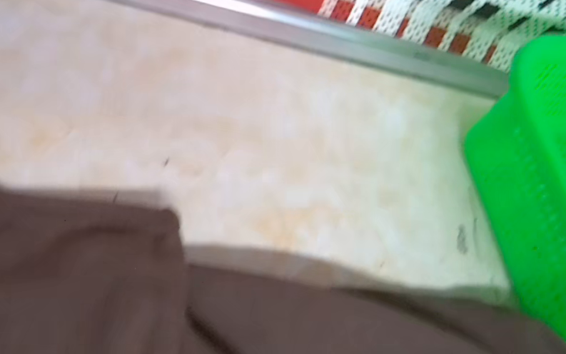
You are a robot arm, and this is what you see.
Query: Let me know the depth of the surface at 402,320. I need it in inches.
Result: approx. 15.2 inches
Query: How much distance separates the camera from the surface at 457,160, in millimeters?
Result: approx. 505 millimeters
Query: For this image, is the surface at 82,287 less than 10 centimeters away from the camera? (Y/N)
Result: N
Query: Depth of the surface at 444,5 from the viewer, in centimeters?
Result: approx. 54.7 centimeters
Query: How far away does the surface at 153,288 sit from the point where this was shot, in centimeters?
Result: approx. 32.4 centimeters
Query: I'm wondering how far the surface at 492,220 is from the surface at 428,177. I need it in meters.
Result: approx. 0.060 meters
